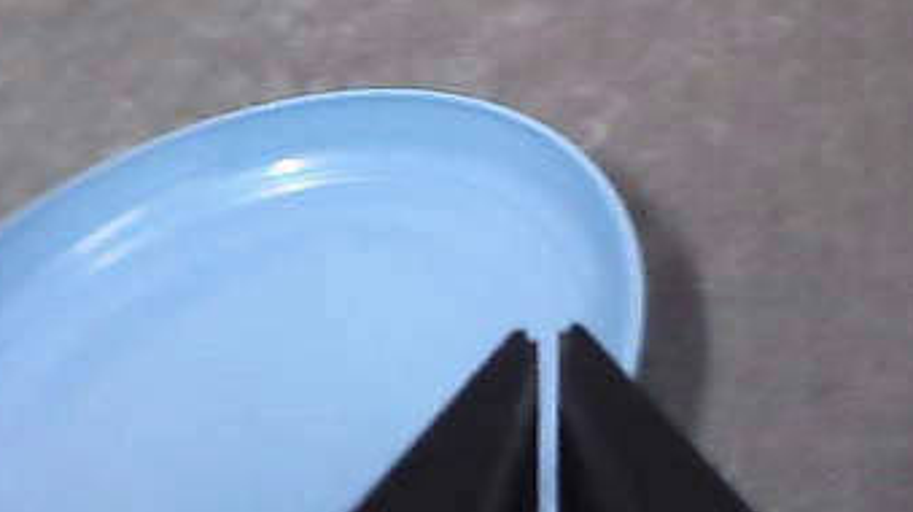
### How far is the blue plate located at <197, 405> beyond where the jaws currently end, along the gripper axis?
About 14.2 cm

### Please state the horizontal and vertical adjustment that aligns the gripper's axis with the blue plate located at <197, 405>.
Left by 8.4 cm, down by 10.9 cm

